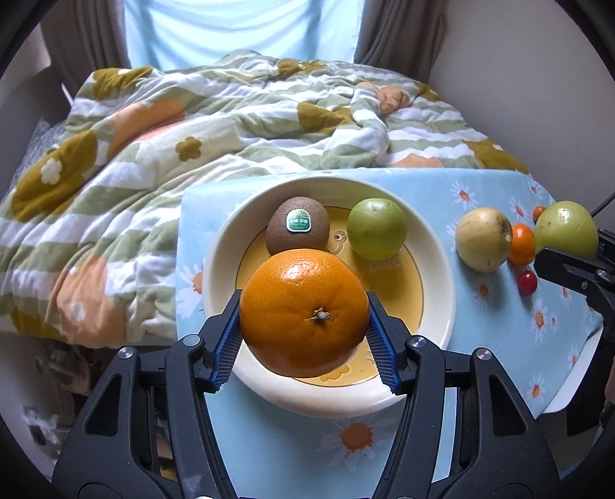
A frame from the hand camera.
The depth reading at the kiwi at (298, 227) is 0.17 m.
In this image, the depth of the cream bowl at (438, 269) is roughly 0.18 m.
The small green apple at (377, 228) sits 0.17 m from the camera.
